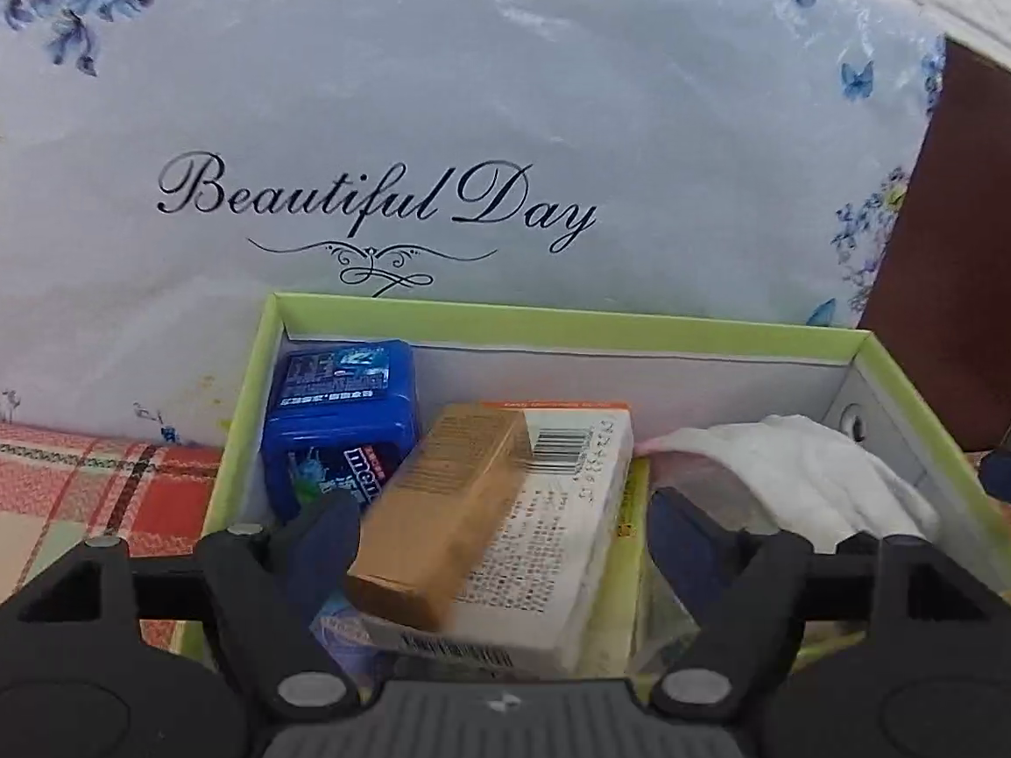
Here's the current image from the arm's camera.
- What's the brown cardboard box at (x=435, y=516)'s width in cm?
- roughly 3.7 centimeters
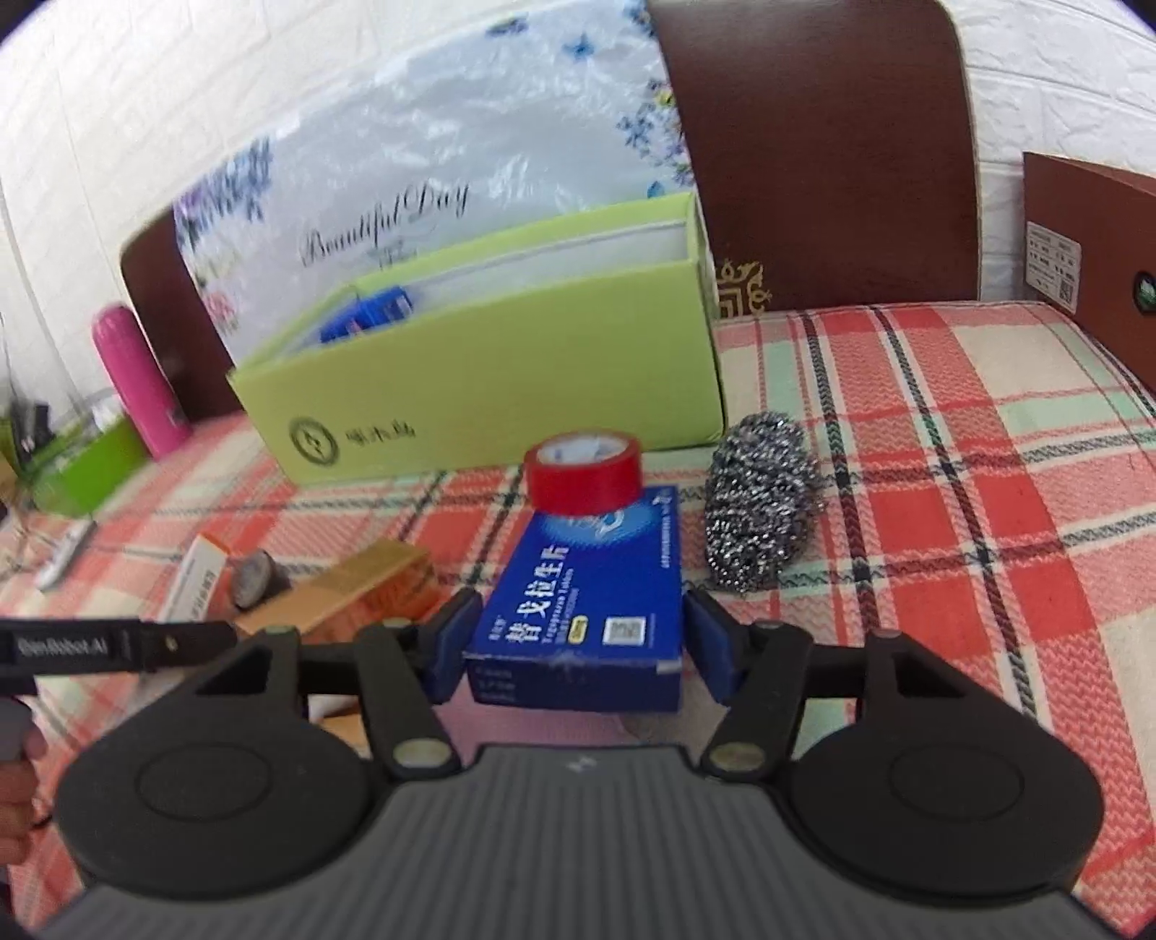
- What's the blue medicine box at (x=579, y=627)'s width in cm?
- roughly 4.6 centimeters
